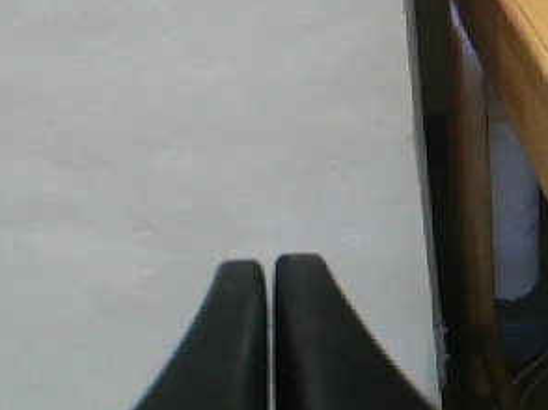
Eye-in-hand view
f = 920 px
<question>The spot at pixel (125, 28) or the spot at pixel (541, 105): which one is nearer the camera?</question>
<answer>the spot at pixel (541, 105)</answer>
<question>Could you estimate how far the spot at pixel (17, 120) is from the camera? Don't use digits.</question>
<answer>seven hundred ninety-five millimetres</answer>
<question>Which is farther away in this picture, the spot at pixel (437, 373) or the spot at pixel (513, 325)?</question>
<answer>the spot at pixel (513, 325)</answer>
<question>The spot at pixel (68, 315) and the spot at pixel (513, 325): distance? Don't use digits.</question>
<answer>six hundred thirty-nine millimetres</answer>
